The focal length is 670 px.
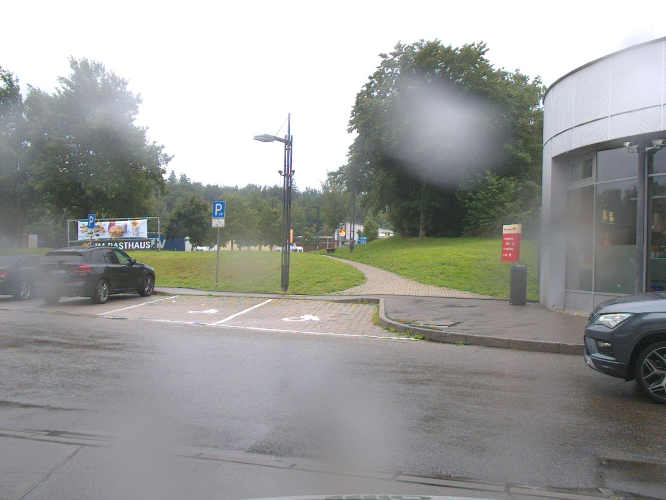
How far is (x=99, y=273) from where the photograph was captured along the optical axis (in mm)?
19903

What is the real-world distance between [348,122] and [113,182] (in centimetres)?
1831

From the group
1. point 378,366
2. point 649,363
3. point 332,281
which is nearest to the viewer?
point 649,363

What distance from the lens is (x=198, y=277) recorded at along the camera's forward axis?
28.6m

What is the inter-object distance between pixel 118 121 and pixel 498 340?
46979 mm

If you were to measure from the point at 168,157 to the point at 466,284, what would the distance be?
3574 cm

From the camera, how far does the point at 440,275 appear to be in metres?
26.8

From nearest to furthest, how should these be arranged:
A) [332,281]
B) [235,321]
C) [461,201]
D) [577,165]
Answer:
[235,321] < [577,165] < [332,281] < [461,201]

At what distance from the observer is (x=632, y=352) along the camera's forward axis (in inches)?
283

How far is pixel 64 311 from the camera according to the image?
1820 cm

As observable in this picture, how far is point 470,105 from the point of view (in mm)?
43510

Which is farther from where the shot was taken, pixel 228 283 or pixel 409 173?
pixel 409 173

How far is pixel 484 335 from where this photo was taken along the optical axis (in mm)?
11007

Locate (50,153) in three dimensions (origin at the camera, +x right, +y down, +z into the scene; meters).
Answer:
(-20.91, -6.85, 50.16)

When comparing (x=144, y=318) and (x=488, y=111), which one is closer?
(x=144, y=318)

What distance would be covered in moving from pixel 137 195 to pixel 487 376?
55082 millimetres

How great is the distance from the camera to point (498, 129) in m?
48.1

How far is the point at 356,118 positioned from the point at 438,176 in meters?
8.36

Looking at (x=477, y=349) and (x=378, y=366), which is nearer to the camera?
(x=378, y=366)

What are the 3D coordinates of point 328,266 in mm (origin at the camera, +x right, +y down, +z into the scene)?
(-176, 666, 27549)

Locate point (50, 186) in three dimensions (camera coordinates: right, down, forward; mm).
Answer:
(-20787, -4479, 49791)

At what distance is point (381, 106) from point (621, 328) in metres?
35.0

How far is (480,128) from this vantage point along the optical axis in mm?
40635
